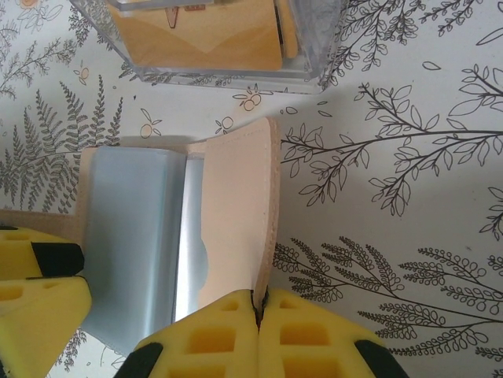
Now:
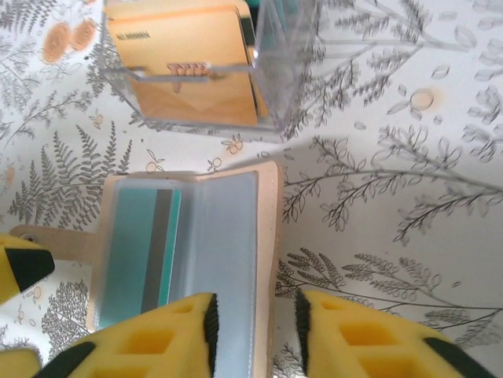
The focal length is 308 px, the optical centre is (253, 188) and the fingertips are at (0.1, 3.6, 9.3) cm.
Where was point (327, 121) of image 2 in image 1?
[381, 61]
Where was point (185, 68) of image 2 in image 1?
out of view
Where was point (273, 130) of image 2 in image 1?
[303, 76]
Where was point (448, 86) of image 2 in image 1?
out of view
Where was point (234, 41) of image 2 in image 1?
out of view
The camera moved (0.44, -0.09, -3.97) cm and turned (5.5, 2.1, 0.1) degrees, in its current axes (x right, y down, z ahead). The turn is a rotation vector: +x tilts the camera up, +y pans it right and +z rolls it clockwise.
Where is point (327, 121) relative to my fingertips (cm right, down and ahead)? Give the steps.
Match in image 1: (381, 61)
Lens distortion: small
Without the rotation = (381, 61) rotated by (-5.5, -2.1, -0.1) degrees = (364, 96)
Shift in x = 364 - 327 = 37 px
Pixels from centre = 364 - 253 = 111 px
Depth = (focal length * move right - pixels from centre * move ahead) / shift = (308 * 0.44 - 111 * (-3.97)) / 37 = (135.52 - (-440.67)) / 37 = 576.19 / 37 = 15.6 cm
Right of the camera = (x - centre x) * depth / focal length = (327 - 253) * 15.6 / 308 = 3.7 cm
Down from the camera = (y - centre y) * depth / focal length = (121 - 188) * 15.6 / 308 = -3.4 cm
Offset = (right, down, depth) - fingertips = (3.7, -3.4, 15.6) - (0.1, 3.6, 9.3) = (3.6, -7.0, 6.3) cm
Would the fingertips close on that exact spot? no
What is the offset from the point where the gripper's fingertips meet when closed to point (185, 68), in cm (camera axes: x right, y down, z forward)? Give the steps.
Match in image 1: out of view, so can't triangulate
Depth ~ 15.9 cm
Right of the camera = (x - centre x) * depth / focal length = (185 - 253) * 15.9 / 308 = -3.5 cm
Down from the camera = (y - centre y) * depth / focal length = (68 - 188) * 15.9 / 308 = -6.2 cm
Offset = (right, down, depth) - fingertips = (-3.5, -6.2, 15.9) - (0.1, 3.6, 9.3) = (-3.6, -9.8, 6.6) cm
Would the fingertips close on that exact spot? no
